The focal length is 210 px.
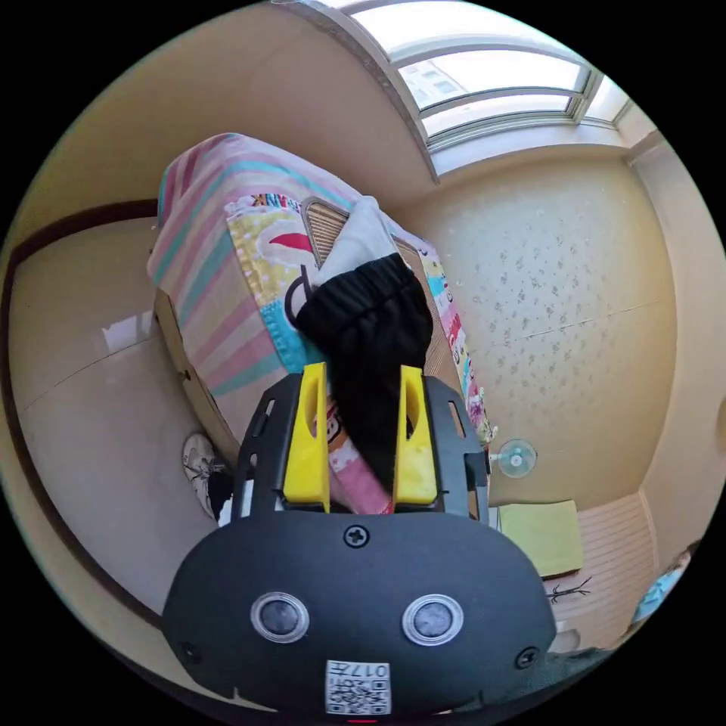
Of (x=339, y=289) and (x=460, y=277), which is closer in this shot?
(x=339, y=289)

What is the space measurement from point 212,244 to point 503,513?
3528 mm

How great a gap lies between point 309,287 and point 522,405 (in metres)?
2.423

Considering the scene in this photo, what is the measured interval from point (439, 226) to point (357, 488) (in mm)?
2214

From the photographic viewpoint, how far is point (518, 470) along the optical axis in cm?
173.4

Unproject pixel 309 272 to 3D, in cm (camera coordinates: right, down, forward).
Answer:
(-9.0, -15.5, 30.6)

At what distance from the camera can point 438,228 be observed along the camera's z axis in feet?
5.618

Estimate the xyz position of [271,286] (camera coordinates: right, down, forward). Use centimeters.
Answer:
(-13.0, -11.6, 26.1)

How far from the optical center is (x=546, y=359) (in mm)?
1651

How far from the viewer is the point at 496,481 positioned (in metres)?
2.290

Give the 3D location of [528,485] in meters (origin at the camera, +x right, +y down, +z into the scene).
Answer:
(2.135, 1.512, 2.098)

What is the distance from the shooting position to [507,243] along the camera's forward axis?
1.478 meters

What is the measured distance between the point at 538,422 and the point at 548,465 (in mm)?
704

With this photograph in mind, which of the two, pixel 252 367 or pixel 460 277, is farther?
pixel 460 277

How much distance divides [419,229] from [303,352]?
6.973ft

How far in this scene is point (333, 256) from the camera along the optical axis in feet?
1.100

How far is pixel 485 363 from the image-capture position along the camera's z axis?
1.970 meters

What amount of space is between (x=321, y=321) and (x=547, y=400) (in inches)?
97.64

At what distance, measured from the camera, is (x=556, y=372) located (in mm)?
1631

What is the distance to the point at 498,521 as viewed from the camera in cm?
209.7

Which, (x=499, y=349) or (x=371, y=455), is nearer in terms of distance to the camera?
(x=371, y=455)
